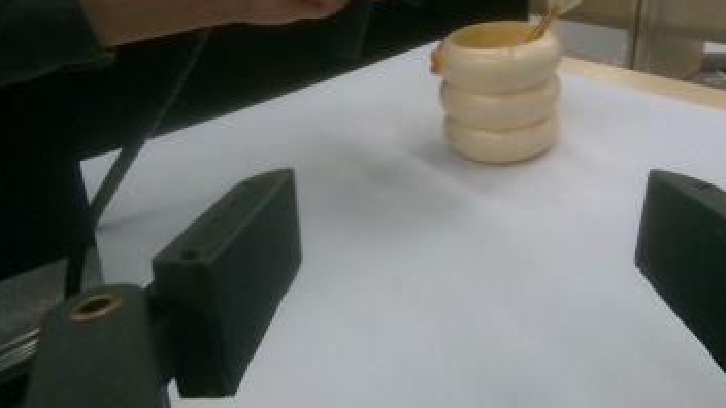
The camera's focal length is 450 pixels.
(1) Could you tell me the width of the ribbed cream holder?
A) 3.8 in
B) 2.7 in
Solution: A) 3.8 in
